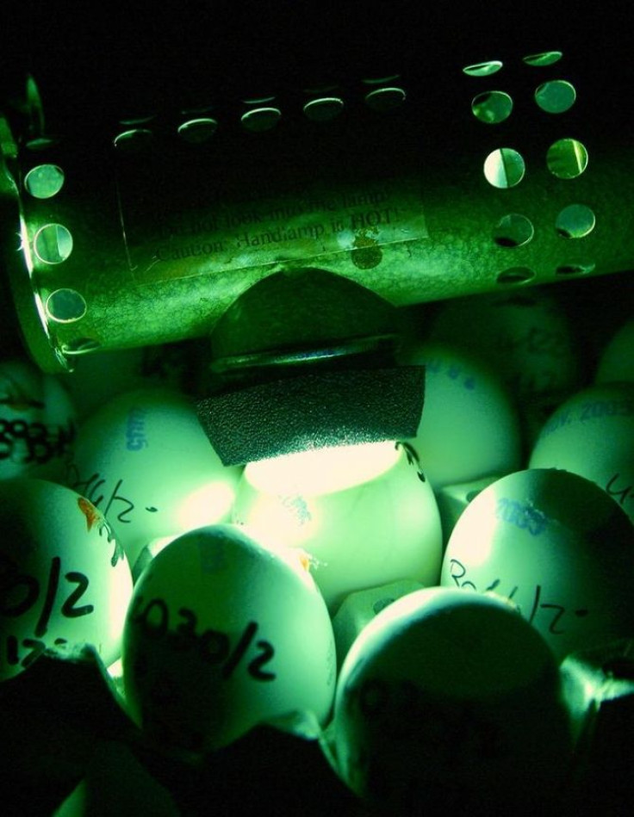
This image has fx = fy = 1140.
camera depth of the illuminated egg @ column 450, row 709 (centimeters) ... 20.9
camera depth of the surface at column 631, row 287 (centimeters) ... 34.7
camera depth of the surface at column 425, row 281 (centimeters) ... 28.4
camera depth of the warning label on lamp (centimeters) ... 27.2
camera depth of the surface at column 305, row 522 (centimeters) ... 27.3
